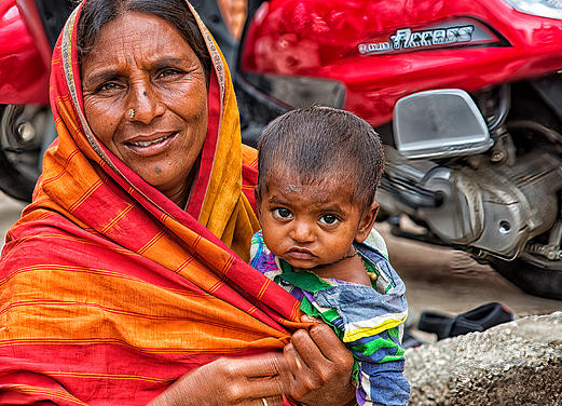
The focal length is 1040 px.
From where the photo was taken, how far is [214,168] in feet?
5.72

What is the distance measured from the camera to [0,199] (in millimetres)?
5009

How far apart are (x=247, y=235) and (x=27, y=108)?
2923 mm

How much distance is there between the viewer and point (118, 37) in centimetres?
164

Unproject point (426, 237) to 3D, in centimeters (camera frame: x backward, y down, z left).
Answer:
(-438, 14, -61)

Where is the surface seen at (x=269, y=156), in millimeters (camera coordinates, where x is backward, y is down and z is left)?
(-1714, -77, 20)

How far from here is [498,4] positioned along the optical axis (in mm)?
3529

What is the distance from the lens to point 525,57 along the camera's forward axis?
3.53m

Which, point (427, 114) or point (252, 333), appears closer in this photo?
point (252, 333)

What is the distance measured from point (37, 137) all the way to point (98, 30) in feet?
10.0

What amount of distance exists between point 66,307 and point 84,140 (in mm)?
265

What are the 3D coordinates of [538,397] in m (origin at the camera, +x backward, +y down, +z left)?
(-2.89, 0.54, -0.71)

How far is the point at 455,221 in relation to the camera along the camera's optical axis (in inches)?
149

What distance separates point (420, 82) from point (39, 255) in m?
2.35

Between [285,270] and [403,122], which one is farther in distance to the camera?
[403,122]

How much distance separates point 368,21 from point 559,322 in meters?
1.29

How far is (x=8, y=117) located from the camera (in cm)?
455

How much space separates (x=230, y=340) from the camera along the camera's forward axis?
5.22 ft

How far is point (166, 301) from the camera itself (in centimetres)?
157

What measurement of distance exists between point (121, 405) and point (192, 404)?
15cm
